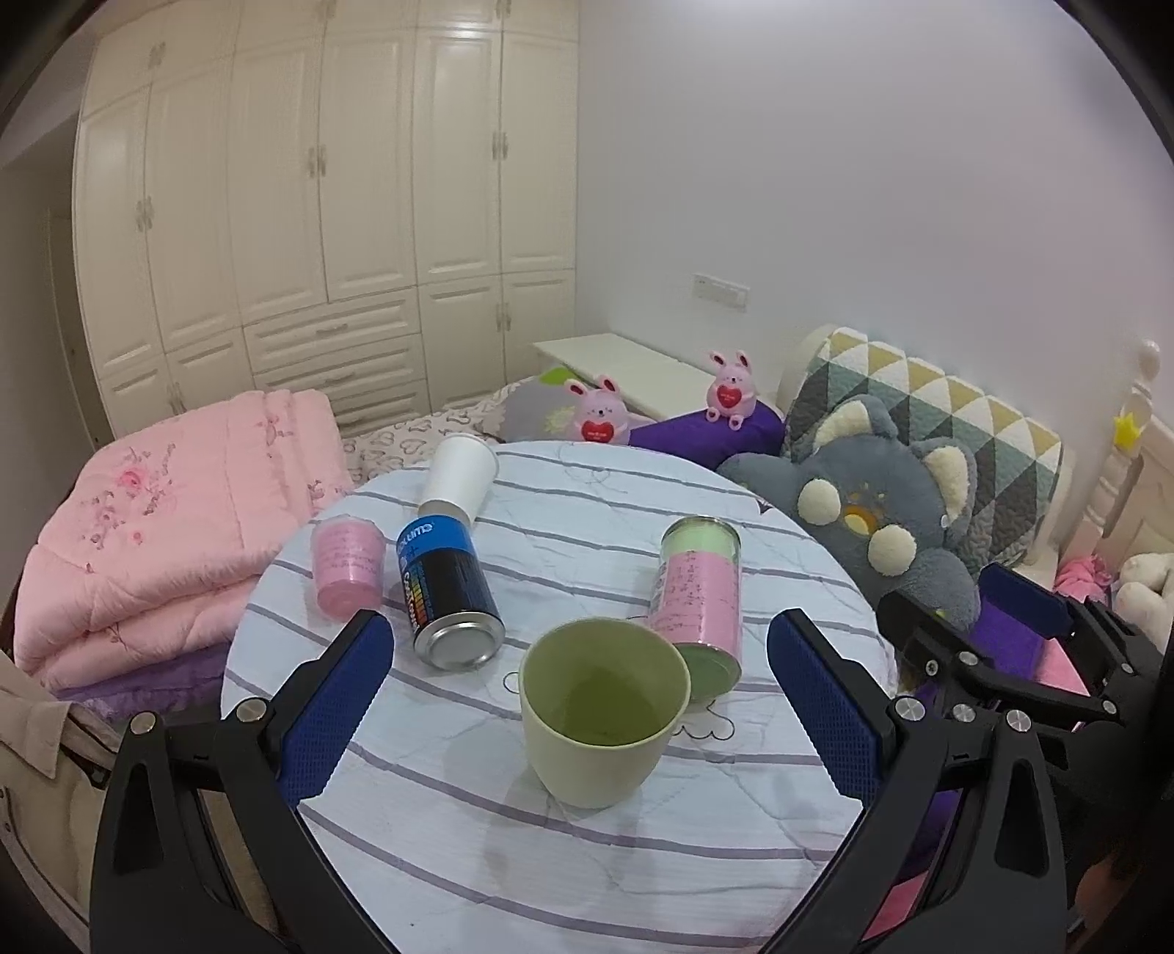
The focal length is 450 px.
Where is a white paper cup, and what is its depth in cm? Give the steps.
Location: (462, 472)
Edges: (429, 470), (489, 487)
Span in the image = sqrt((489 - 429)**2 + (487 - 470)**2) = 62 px
Physical span ~ 6.1 cm
Depth = focal length * physical span / span in the image = 450 * 6.1 / 62 = 44.3 cm
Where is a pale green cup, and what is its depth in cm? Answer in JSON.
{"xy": [605, 687], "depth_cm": 24.2}
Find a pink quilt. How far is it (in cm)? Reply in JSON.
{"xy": [230, 498], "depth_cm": 74.2}
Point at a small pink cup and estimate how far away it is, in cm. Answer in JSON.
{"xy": [348, 548], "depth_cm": 32.3}
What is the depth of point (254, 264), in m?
1.301
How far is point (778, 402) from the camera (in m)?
1.039
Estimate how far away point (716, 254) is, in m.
1.326
